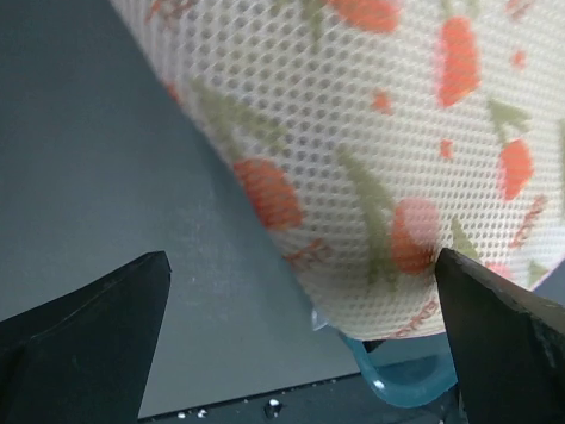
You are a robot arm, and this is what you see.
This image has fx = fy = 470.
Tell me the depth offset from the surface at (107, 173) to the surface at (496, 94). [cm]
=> -18.0 centimeters
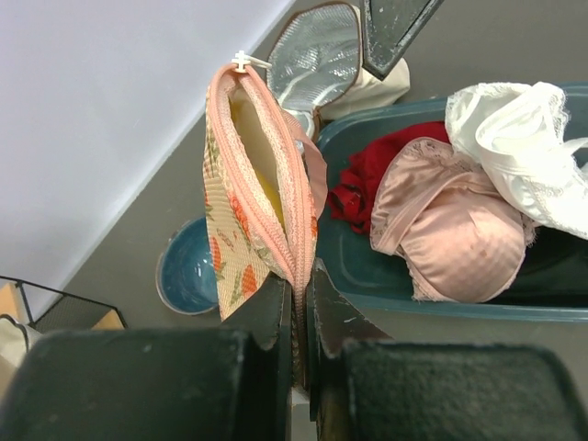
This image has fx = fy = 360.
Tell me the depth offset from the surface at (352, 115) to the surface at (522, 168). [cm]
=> -18.2 centimeters
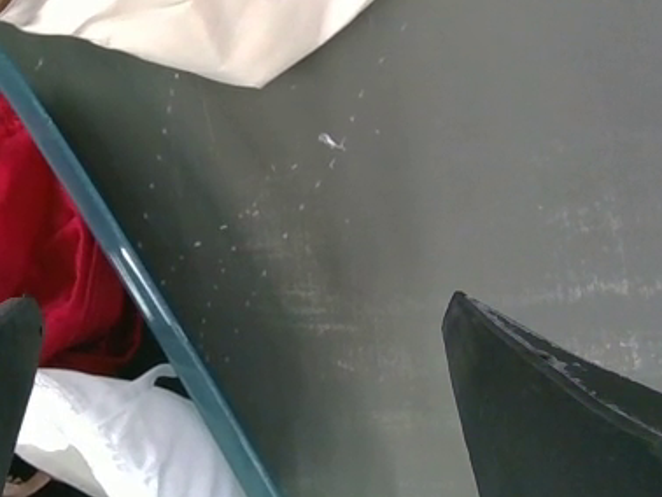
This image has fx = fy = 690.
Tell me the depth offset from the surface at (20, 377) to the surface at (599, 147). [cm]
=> 17.3 centimeters
